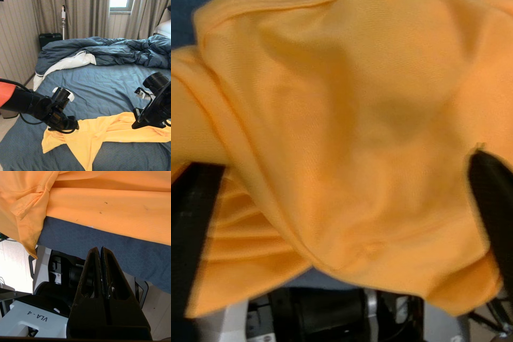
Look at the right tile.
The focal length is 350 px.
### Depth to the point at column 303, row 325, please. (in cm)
approximately 64 cm

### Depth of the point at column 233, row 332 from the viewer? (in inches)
approximately 22 in

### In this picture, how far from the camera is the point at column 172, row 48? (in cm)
approximately 12 cm

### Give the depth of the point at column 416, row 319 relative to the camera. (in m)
approximately 0.68 m

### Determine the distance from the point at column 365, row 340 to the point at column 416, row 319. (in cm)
approximately 11 cm

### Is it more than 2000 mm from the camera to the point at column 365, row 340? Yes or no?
no

